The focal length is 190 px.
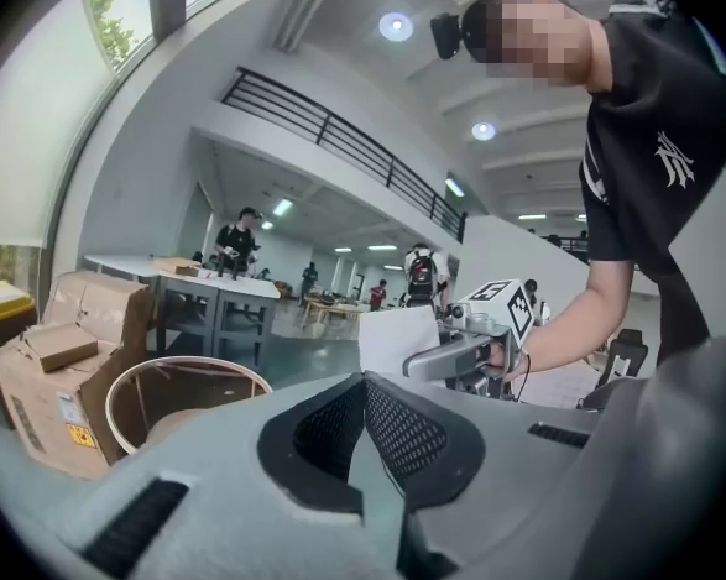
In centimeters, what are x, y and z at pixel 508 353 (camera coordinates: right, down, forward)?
(18.3, 8.0, 19.7)

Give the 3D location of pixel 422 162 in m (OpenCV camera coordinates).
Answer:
(1.423, -2.994, 3.788)

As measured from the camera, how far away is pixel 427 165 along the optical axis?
390.7 centimetres

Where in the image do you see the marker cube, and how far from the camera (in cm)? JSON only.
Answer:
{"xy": [499, 306], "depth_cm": 20.4}

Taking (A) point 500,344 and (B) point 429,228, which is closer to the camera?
(A) point 500,344

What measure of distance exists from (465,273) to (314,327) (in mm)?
4001

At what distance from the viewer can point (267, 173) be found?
9.523 ft

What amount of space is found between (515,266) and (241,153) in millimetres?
5938

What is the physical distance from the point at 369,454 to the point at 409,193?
169.28 inches

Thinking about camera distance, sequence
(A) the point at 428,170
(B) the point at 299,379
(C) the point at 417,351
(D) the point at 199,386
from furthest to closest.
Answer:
1. (A) the point at 428,170
2. (B) the point at 299,379
3. (D) the point at 199,386
4. (C) the point at 417,351

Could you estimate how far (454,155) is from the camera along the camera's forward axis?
4.38 m

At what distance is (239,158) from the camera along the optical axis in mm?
2471

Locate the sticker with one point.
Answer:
(79, 437)

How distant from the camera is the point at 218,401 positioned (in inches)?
37.87

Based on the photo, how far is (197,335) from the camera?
100.1 centimetres

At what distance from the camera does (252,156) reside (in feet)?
7.83

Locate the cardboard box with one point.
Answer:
(41, 372)

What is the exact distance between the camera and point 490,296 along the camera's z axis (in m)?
0.23

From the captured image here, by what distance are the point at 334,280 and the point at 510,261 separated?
535.3cm
